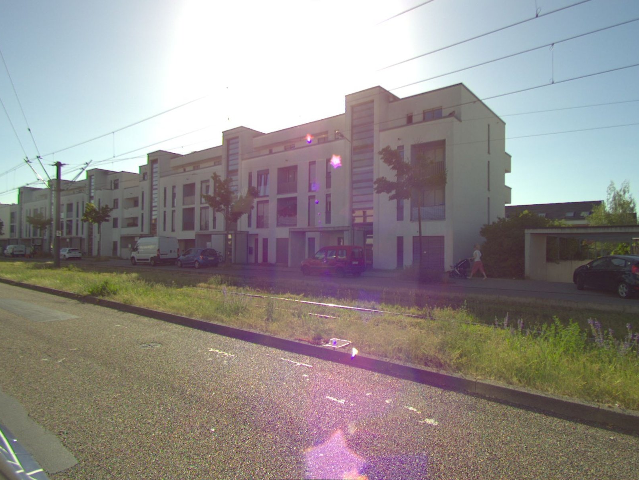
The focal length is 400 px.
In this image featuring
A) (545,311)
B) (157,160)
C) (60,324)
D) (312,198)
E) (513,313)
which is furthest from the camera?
(157,160)

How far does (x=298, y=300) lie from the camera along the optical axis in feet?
38.6

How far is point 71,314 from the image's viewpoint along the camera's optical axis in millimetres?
8603

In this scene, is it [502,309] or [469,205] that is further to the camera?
[469,205]

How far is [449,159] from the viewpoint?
25748mm

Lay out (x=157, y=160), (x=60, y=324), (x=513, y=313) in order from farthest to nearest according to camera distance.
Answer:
(x=157, y=160) → (x=513, y=313) → (x=60, y=324)

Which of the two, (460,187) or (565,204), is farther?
(565,204)

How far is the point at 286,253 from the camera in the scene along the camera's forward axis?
115ft

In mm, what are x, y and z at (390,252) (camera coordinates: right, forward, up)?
(5039, 28335, -872)

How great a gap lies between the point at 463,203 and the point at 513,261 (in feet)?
21.7

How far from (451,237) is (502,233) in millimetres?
3176

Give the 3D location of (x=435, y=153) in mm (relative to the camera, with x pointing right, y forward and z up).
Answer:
(8165, 27924, 5899)

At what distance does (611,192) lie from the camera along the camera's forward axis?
5054 centimetres

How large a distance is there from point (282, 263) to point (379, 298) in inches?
937

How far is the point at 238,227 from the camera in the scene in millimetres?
38957

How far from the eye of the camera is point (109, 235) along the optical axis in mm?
59906

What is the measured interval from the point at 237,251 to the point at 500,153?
78.6 feet

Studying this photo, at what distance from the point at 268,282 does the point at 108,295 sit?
26.2 ft

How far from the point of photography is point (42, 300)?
10948 mm

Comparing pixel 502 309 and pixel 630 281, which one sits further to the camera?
pixel 630 281

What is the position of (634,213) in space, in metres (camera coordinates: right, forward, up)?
(37.27, 47.27, 3.03)

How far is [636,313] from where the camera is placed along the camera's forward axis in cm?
989

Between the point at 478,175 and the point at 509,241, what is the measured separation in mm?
9394
